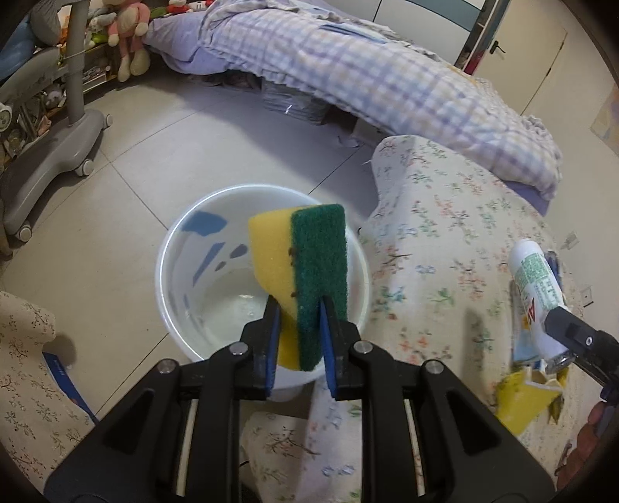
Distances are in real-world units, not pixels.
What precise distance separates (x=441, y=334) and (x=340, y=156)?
716 mm

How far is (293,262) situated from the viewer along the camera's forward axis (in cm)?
10.1

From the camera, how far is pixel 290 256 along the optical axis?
0.331ft

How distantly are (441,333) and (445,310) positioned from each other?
0.024m

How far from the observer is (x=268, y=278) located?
0.360ft

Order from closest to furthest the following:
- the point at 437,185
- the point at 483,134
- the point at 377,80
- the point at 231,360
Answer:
the point at 231,360 → the point at 437,185 → the point at 483,134 → the point at 377,80

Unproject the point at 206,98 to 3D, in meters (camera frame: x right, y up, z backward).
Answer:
(-0.407, 0.628, -0.835)

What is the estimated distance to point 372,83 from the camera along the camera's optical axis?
1.424 ft

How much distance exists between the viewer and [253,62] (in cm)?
56.3

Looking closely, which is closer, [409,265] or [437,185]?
[409,265]

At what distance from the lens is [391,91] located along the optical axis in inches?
16.68

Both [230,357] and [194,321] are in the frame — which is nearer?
[230,357]

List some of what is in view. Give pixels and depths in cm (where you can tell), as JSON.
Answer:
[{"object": "yellow-and-green sponge", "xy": [308, 279], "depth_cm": 10.6}, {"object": "tabletop", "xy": [445, 240], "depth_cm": 24.0}, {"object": "yellow wrapper", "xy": [522, 402]}, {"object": "white bin", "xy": [174, 248], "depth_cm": 18.3}]

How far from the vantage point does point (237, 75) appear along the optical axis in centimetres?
87.8

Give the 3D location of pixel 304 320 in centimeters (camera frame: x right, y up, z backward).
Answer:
(0.2, -3.5, -10.6)

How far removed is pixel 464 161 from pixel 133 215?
29.72 inches

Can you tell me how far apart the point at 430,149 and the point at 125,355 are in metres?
0.704

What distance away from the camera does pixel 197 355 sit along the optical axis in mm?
140
